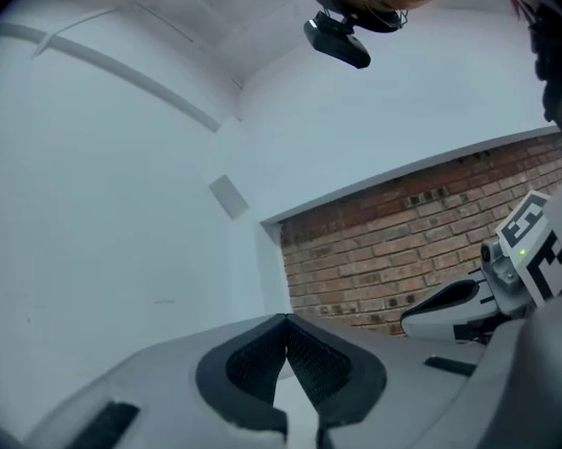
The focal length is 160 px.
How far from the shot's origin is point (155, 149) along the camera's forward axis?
24.12 inches

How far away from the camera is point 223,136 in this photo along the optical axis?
37.31 inches

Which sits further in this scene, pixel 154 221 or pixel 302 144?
pixel 302 144

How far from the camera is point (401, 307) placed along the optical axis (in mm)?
518

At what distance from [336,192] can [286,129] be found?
0.54 m

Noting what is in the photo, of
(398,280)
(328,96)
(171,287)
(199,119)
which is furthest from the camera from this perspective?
(199,119)

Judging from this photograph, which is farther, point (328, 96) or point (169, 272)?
point (328, 96)

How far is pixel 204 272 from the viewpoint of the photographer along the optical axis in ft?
2.12

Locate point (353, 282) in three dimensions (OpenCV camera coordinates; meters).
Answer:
(0.341, 0.269, 0.662)

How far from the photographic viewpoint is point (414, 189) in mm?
597

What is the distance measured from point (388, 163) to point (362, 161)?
11.0 centimetres

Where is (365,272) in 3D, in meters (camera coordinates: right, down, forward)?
(0.387, 0.216, 0.645)

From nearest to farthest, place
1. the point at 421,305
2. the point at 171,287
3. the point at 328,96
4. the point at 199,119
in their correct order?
the point at 421,305 → the point at 171,287 → the point at 328,96 → the point at 199,119

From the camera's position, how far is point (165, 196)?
60.6cm

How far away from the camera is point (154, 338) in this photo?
373mm

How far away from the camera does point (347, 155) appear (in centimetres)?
65.8

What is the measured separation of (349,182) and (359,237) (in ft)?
0.85

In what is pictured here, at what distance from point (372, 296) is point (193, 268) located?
80.2 cm

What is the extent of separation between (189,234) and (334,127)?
87.4 cm

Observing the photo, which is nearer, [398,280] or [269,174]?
[398,280]

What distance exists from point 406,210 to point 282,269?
70.0cm

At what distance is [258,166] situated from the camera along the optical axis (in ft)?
3.10

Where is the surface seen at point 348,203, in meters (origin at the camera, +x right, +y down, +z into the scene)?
(0.343, -0.110, 0.762)
